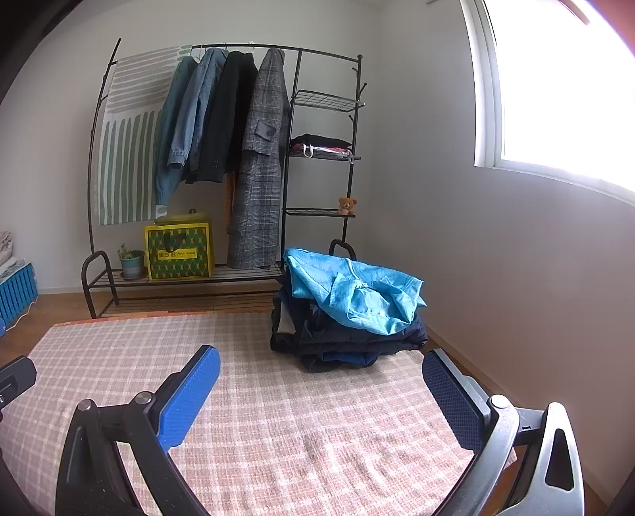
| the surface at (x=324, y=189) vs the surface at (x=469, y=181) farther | the surface at (x=324, y=189) |
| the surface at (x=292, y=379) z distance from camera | 46.8cm |
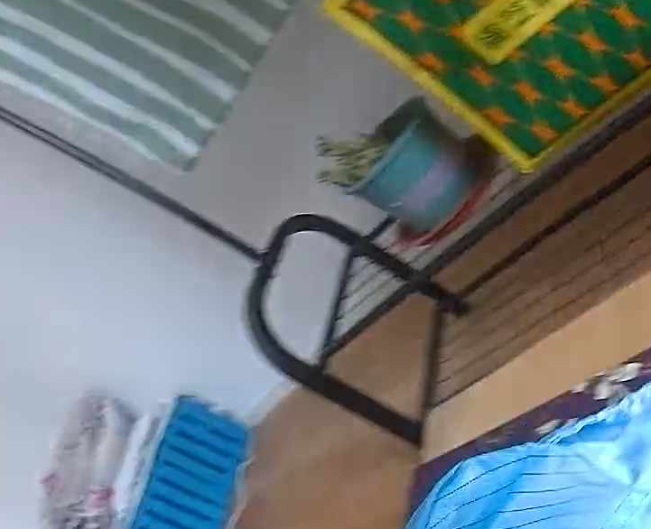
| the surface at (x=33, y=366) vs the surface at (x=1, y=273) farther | the surface at (x=33, y=366) |
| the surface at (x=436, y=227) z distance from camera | 65.4cm |
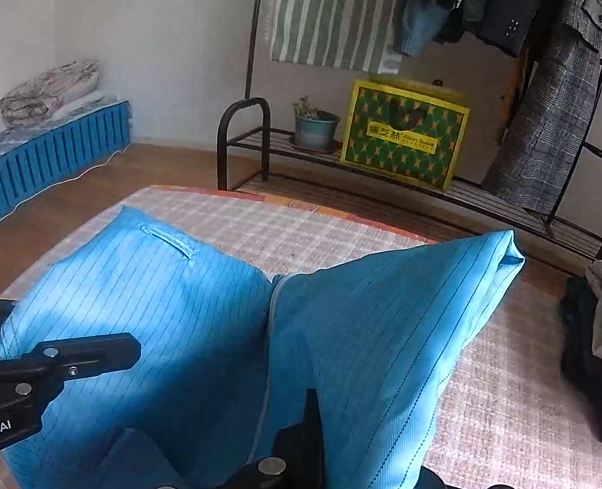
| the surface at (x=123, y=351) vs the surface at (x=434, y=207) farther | the surface at (x=434, y=207) |
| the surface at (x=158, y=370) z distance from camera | 16.7cm |
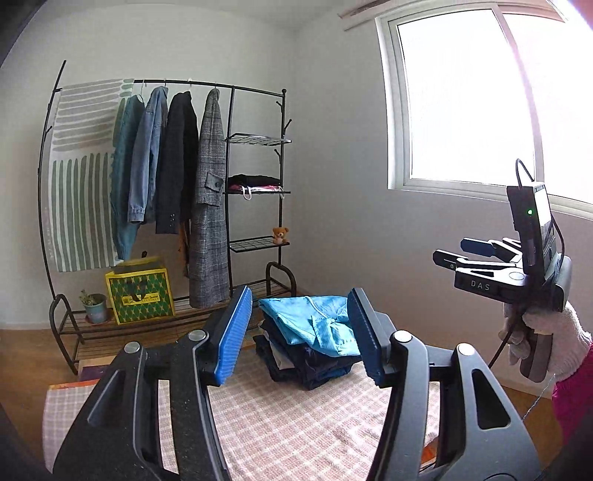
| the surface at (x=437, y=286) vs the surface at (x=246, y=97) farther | the surface at (x=246, y=97) |
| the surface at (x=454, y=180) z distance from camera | 97.3cm |
